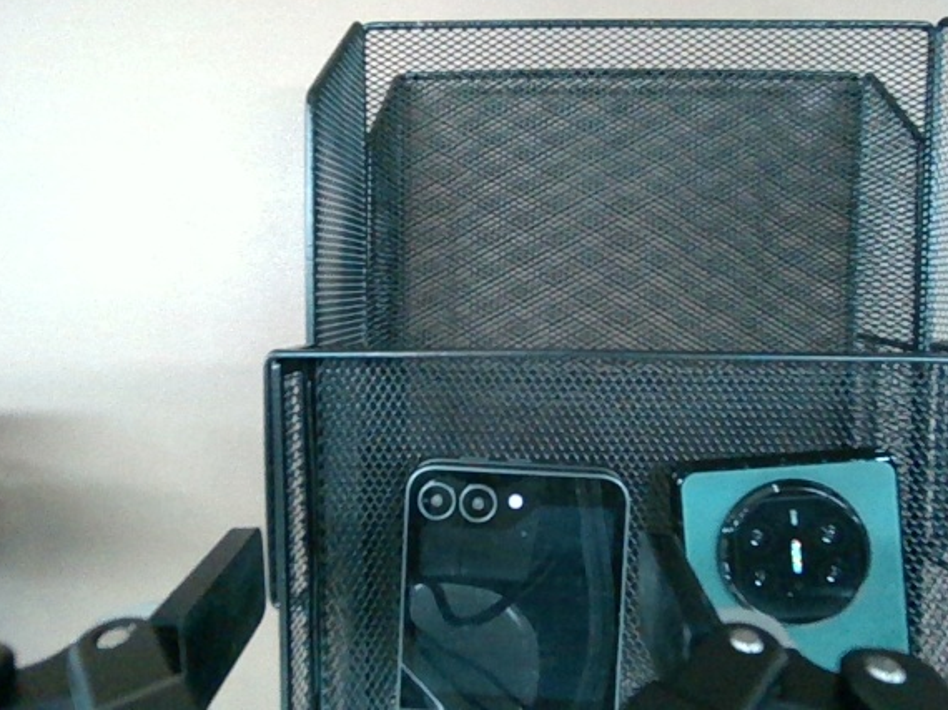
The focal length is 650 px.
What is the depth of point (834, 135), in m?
0.333
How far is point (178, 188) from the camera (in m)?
0.353
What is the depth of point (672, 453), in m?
0.243
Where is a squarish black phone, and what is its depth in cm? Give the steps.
Position in the image: (513, 586)
Edge pixels: (403, 585), (621, 593)
Apparent span = √((621 - 403)² + (593 - 585)²) = 218 px
Physical span ≈ 7.1 cm
Depth = focal length · physical span / apparent span = 650 · 7.1 / 218 = 21.2 cm
